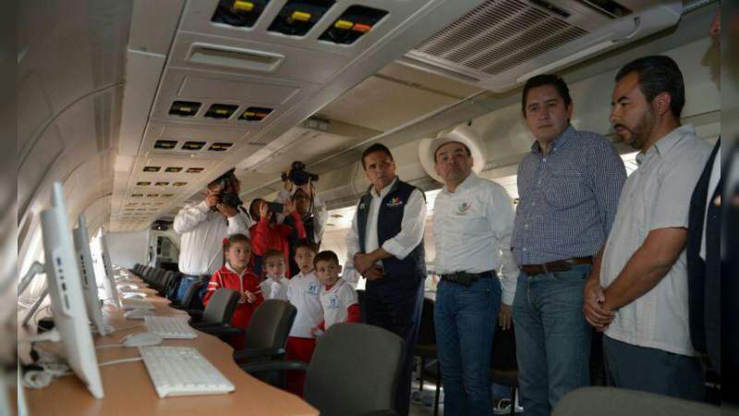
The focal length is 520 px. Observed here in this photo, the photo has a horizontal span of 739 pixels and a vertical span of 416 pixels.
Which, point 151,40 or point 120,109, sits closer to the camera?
point 151,40

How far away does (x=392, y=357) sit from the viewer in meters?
1.69

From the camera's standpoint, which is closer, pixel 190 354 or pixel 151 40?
pixel 190 354

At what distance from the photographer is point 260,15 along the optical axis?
2207mm

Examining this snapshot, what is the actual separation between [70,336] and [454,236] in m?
2.33

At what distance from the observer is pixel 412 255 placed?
3.70 meters

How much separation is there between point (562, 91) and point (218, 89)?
2025 millimetres

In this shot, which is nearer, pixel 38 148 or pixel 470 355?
pixel 470 355

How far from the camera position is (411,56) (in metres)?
3.08

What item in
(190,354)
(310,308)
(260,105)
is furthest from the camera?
(310,308)

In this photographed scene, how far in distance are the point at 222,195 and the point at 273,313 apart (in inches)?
105

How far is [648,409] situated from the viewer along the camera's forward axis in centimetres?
107

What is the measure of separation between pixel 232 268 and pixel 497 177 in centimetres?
256

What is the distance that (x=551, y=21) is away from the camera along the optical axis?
2725 mm

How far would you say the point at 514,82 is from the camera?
3.49 m

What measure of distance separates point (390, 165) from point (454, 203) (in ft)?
2.46

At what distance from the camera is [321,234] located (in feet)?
20.0

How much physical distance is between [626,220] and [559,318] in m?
0.53

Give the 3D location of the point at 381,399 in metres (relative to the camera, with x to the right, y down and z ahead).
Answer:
(0.04, 0.61, 1.64)

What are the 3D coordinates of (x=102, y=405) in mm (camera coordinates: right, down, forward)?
(-700, 518, 1357)

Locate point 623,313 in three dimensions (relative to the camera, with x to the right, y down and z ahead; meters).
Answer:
(0.97, 0.40, 1.98)

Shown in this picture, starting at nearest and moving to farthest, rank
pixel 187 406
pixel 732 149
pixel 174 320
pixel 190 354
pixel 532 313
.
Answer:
pixel 732 149, pixel 187 406, pixel 190 354, pixel 532 313, pixel 174 320

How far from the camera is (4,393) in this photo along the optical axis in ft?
2.53
